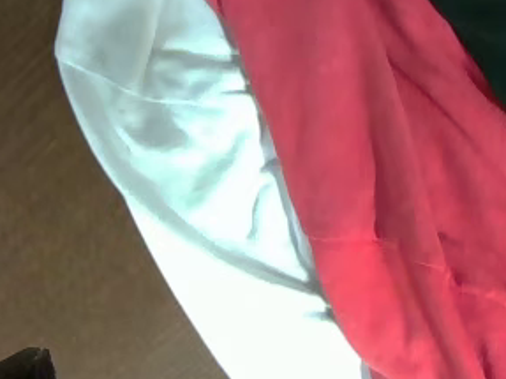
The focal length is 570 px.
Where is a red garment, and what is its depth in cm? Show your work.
Location: (480, 314)
Edges: (292, 200), (491, 101)
Apparent span = √((491 - 292)² + (200 - 101)²) = 222 px
Actual span ≈ 8.5 cm
Depth = focal length · actual span / apparent span = 570 · 8.5 / 222 = 21.8 cm
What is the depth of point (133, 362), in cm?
26.3
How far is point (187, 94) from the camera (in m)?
0.23
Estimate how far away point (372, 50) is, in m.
0.21
